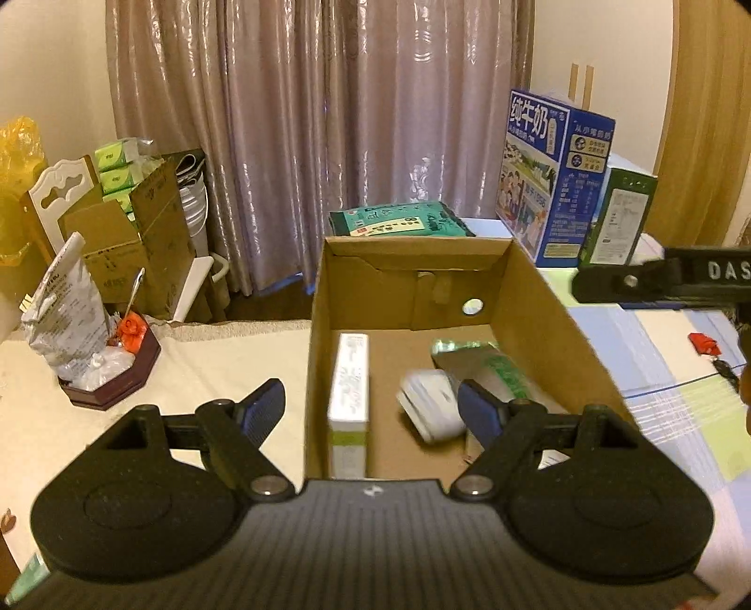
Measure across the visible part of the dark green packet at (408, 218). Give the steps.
True size ≈ 23.4 cm
Edges: (328, 218), (461, 219)
Size in the image = √((461 - 328)² + (219 - 218)²) = 133 px
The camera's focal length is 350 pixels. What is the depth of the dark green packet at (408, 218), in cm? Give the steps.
Distance = focal length · true size / size in the image = 350 · 23.4 / 133 = 61.6 cm
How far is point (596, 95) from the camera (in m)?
0.750
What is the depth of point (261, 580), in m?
0.037
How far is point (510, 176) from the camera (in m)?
0.619
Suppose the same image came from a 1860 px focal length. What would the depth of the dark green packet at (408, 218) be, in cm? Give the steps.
Distance = focal length · true size / size in the image = 1860 · 23.4 / 133 = 327.2 cm
